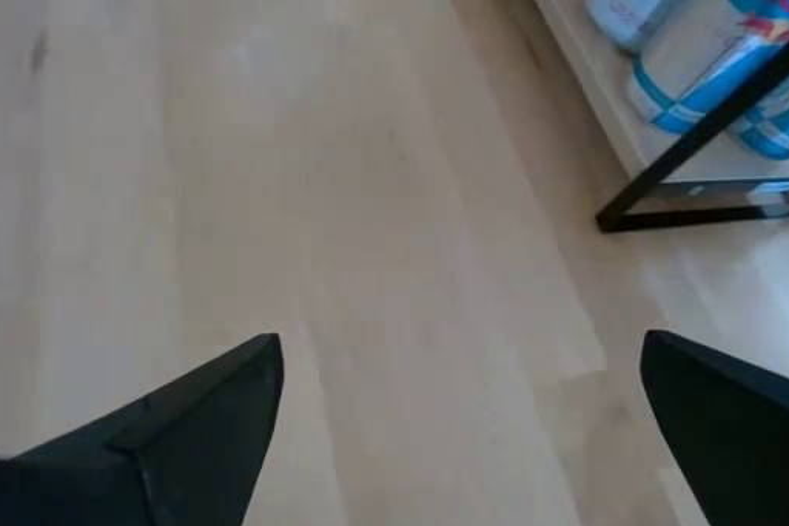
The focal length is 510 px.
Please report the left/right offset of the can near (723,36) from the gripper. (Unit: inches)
From here, 5.1 in to the right.
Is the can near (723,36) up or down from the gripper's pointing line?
Shift up.
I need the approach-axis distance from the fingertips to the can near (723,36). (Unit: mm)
152 mm.
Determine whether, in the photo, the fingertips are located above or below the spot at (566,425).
The fingertips appear above the spot at (566,425) in the photo.
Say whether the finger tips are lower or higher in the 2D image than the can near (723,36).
The finger tips are lower in the 2D image.
